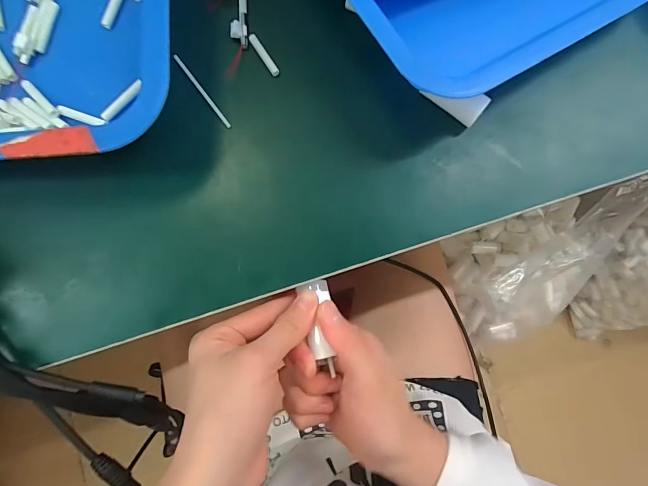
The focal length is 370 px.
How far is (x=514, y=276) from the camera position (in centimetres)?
46.0

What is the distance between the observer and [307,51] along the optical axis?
24.2 centimetres

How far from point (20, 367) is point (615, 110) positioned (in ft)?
1.334

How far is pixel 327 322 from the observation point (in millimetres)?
220

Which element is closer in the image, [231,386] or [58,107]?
[231,386]

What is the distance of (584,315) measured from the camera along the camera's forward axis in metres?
0.903

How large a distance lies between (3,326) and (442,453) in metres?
0.276

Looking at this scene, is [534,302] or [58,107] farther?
[534,302]

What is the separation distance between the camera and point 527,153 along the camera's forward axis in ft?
0.797

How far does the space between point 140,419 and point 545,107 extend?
34.6cm

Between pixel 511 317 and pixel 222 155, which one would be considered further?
pixel 511 317

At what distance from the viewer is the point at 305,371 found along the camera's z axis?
22.0 cm

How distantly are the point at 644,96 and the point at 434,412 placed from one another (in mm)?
319

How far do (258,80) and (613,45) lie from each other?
24.3 centimetres

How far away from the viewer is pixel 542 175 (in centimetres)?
24.0

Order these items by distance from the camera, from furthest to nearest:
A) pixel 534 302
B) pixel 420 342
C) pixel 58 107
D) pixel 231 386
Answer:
pixel 534 302 > pixel 420 342 > pixel 58 107 > pixel 231 386

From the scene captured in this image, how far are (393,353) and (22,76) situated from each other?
0.388 metres

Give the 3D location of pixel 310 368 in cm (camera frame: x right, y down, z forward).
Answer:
(-0.8, 7.5, 22.1)

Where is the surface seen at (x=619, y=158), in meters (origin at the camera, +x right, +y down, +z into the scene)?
(0.197, -0.056, 0.246)

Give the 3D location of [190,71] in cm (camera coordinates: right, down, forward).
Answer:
(-8.6, -11.1, 24.1)

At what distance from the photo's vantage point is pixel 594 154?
0.247 m

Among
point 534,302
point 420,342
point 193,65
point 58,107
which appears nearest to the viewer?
point 58,107

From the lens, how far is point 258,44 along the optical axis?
0.244 m
